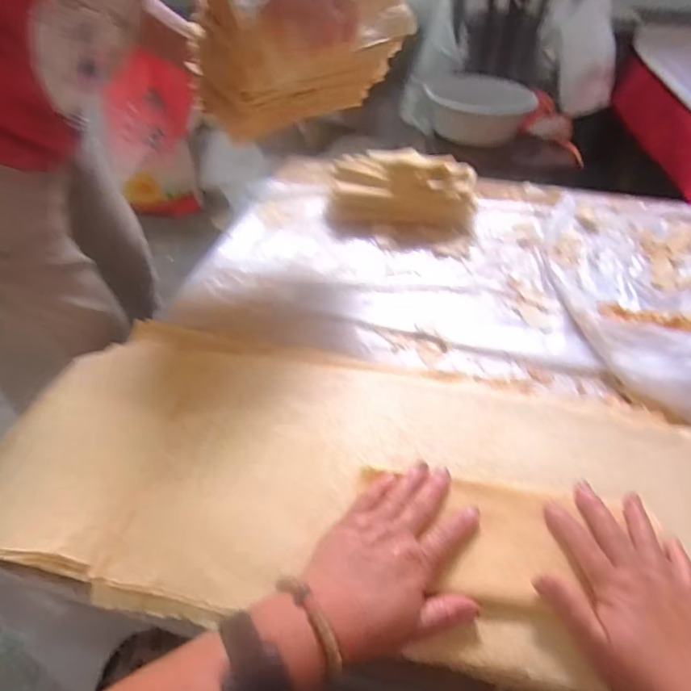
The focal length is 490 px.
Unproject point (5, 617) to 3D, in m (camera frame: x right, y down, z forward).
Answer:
(-0.350, 0.280, 0.504)

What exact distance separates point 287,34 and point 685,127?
1038mm

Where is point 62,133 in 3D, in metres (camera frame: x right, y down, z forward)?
(-0.361, -0.270, 0.624)

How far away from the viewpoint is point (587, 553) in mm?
402

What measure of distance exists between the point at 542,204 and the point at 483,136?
0.671 m

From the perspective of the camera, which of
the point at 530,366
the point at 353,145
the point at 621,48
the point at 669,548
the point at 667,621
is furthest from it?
the point at 353,145

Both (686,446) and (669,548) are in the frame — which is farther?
(686,446)

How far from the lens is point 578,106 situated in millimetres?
1567

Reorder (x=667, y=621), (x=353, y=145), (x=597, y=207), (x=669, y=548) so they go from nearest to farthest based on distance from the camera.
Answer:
(x=667, y=621) → (x=669, y=548) → (x=597, y=207) → (x=353, y=145)

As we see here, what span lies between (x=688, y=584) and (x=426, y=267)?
0.569m

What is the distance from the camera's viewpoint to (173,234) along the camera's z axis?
69.70 inches

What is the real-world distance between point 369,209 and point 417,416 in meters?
0.533

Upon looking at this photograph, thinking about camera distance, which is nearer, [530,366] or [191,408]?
[191,408]

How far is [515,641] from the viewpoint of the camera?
0.374 meters

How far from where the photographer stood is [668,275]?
2.736ft

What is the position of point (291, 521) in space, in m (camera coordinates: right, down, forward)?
(-0.047, 0.156, 0.432)

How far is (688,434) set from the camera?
0.537 meters

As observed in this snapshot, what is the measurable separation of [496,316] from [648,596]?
0.444m

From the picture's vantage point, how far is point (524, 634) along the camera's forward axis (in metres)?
0.378

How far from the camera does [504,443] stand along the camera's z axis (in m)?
0.493

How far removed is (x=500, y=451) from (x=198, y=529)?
0.296 metres

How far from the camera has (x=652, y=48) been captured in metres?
1.464

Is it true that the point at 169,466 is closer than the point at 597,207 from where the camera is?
Yes
